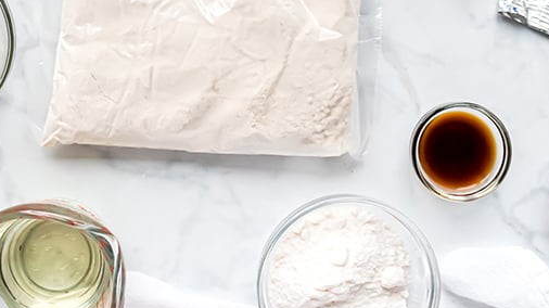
**how far away is the plastic bag of flour from the camera in this shot
Give it in m. Answer in a sentence.**
I'd estimate 0.62 meters.

**From this vantage point, how far off is the spot at (385,90) (m)? Answer in a sentence.**
Its depth is about 0.64 meters.

**Estimate the distance from the camera to the spot at (530,174). Give it in m. Tell me briefly.**
Somewhere near 0.64 meters.

